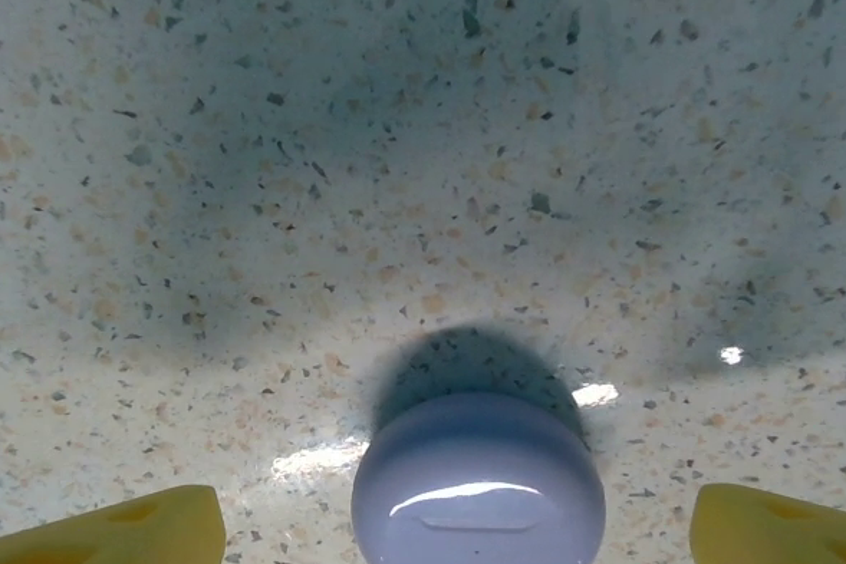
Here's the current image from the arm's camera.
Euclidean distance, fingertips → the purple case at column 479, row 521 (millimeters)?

It's 9 mm.

